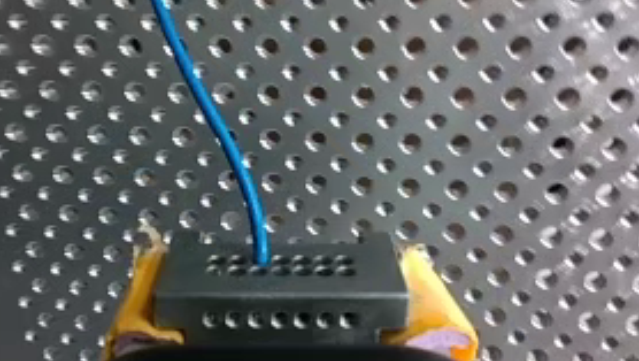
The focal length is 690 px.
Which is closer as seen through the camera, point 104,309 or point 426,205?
point 426,205

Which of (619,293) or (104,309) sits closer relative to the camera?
(619,293)

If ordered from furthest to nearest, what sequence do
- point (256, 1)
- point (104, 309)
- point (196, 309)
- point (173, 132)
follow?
point (104, 309), point (173, 132), point (256, 1), point (196, 309)

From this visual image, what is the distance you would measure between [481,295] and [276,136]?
0.117 meters

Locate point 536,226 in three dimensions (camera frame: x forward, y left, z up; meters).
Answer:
(0.305, -0.093, -0.020)

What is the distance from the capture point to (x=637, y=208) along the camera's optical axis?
29.9 cm

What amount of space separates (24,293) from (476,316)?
0.731 ft

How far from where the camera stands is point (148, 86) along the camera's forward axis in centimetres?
29.8

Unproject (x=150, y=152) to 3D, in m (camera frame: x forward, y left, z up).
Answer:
(0.310, 0.077, 0.013)

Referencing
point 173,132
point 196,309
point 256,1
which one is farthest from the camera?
point 173,132

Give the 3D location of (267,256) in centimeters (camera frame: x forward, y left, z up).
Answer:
(11.7, 0.9, -1.3)

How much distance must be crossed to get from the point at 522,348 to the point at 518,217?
0.215 ft

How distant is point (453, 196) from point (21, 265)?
214 millimetres

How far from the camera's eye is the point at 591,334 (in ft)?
1.053

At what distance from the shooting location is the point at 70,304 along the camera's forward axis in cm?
34.3

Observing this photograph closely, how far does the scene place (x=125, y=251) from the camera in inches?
12.95

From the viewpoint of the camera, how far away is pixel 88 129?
1.012 feet

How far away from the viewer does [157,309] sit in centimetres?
10.8

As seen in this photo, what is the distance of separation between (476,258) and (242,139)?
0.117m

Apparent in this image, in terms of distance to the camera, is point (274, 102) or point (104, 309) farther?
point (104, 309)

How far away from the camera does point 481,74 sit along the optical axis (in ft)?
0.936

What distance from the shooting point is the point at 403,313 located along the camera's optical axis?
11.0cm

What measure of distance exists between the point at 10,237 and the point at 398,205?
0.190m
